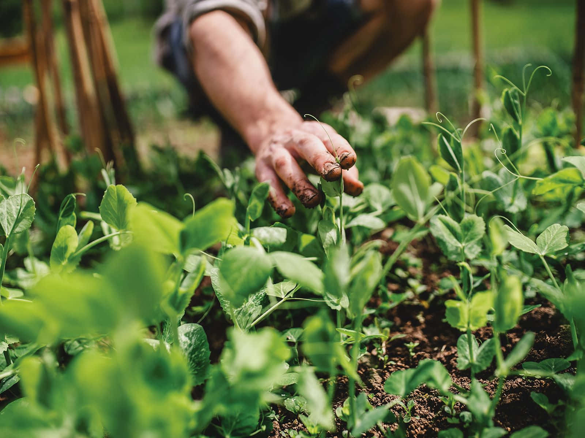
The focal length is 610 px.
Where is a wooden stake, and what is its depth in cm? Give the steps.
Location: (429, 74)
Opposite edges: (425, 27), (432, 114)
Size in pixels = √((432 - 425)² + (114 - 27)²) = 87 px
True size ≈ 19.6 cm
Depth = focal length · true size / size in pixels = 610 · 19.6 / 87 = 137.4 cm
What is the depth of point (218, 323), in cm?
78.5
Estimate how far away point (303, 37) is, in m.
1.643
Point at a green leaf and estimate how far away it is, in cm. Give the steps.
Location: (363, 281)
Opposite edges: (351, 317), (374, 250)
Size in pixels = √((374 - 351)² + (317 - 250)²) = 71 px
True size ≈ 5.9 cm
Depth = focal length · true size / size in pixels = 610 · 5.9 / 71 = 50.7 cm
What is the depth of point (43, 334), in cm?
47.0
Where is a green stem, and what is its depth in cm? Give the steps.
Location: (355, 367)
Opposite edges: (353, 423), (358, 315)
Size in pixels = √((358 - 353)² + (423 - 315)²) = 108 px
True size ≈ 9.4 cm
Depth = focal length · true size / size in pixels = 610 · 9.4 / 108 = 53.1 cm
